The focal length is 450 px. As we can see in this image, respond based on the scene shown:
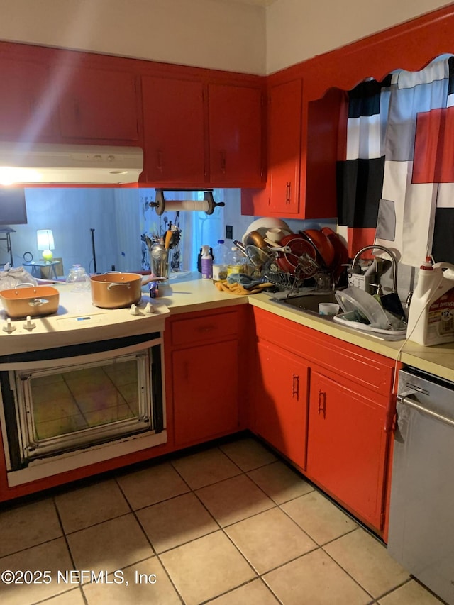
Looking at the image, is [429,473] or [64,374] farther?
[64,374]

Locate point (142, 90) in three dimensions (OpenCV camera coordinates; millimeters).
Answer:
(-431, -1088, 2303)

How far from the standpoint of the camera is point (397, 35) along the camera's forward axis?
1.85m

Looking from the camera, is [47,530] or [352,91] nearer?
[47,530]

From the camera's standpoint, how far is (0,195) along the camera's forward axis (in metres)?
5.34

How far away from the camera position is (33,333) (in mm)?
1861

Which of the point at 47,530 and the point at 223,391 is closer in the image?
the point at 47,530

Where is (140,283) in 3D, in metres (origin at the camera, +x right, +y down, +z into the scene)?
(-0.44, -0.10, 2.26)

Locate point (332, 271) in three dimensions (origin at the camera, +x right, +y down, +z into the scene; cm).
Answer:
(58, -17, 249)

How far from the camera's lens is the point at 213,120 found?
2.53 m

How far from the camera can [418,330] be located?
5.38 feet

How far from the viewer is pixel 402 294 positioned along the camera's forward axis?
2.21m

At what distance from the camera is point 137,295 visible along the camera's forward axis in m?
2.25

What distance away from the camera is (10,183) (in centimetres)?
223

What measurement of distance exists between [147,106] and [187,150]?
0.31 meters

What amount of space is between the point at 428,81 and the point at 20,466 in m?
2.48

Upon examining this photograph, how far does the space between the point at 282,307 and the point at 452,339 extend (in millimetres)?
789

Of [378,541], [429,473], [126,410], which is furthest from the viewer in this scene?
[126,410]

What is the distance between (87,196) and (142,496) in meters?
4.86

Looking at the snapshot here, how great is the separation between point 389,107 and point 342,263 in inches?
31.7

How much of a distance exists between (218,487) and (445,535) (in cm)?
108

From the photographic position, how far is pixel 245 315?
98.0 inches

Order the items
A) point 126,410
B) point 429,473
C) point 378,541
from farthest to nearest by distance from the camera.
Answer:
point 126,410 > point 378,541 > point 429,473
